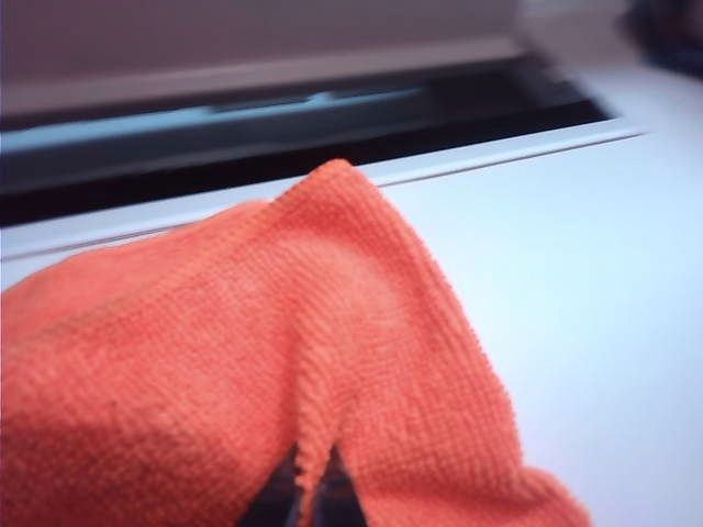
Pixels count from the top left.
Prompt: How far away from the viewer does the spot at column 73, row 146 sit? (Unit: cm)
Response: I'd estimate 19.2 cm.

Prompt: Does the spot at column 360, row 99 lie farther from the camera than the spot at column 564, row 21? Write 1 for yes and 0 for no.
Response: 0

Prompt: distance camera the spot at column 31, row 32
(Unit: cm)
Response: 20.1 cm from the camera.

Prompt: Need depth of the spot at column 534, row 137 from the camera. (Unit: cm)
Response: Around 23.8 cm.

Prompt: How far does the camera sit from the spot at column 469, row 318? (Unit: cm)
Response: It's about 16.9 cm away.

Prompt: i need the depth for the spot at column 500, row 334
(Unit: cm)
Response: It's roughly 16.6 cm from the lens.

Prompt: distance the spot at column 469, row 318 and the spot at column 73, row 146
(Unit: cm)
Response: I'd say 16.2 cm.

